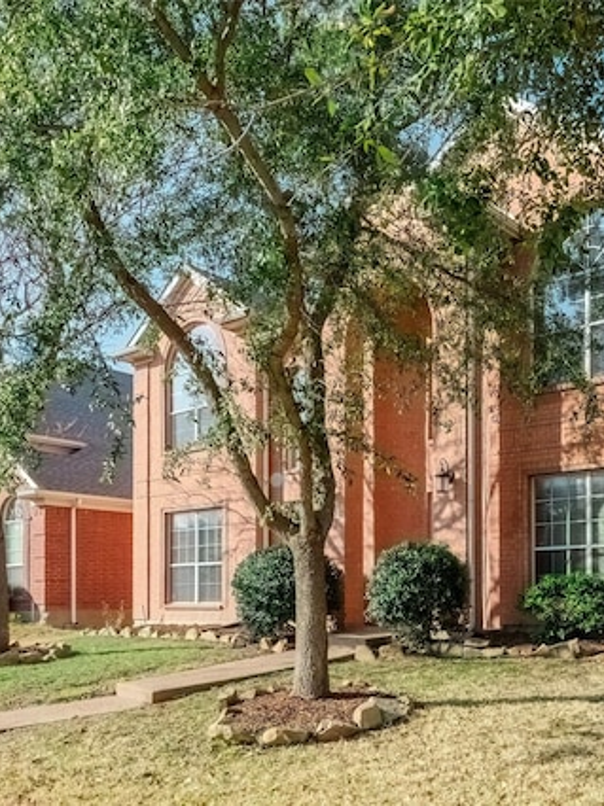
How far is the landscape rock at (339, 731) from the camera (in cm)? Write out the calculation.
Edges: (313, 731), (359, 731)
Physical size ~ 38.3 cm
Size in the image = 359 - 313 = 46 px
Focal length ~ 980 px
Distance from the camera = focal length * physical size / size in the image = 980 * 38.3 / 46 = 816.0 cm
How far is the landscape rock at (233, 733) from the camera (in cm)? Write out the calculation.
Edges: (208, 728), (254, 738)
Physical size ~ 39.6 cm
Size in the image = sqrt((254 - 208)**2 + (738 - 728)**2) = 47 px
Distance from the camera = focal length * physical size / size in the image = 980 * 39.6 / 47 = 825.7 cm
